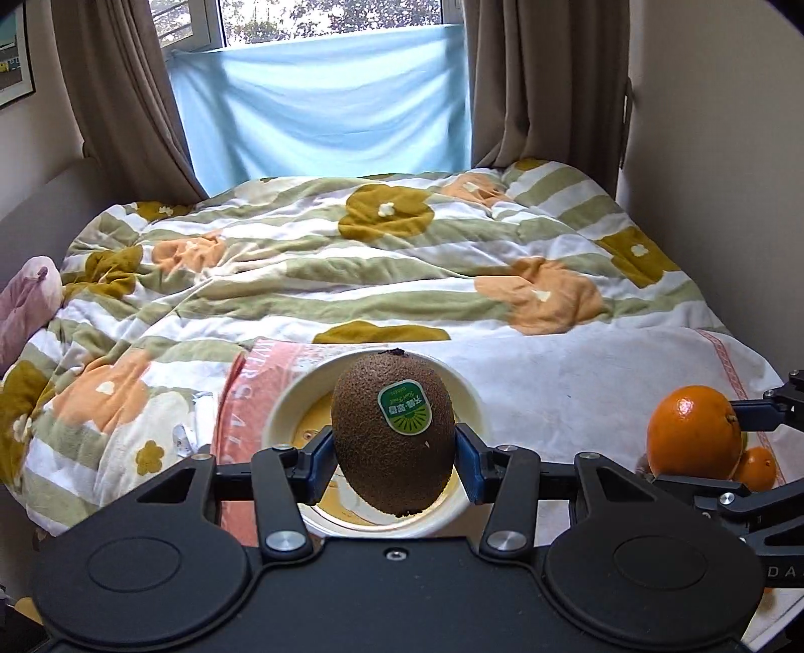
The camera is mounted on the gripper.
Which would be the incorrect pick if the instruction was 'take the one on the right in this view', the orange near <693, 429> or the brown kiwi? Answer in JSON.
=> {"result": "the brown kiwi"}
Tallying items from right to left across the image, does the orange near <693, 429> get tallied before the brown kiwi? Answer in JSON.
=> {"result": "yes"}
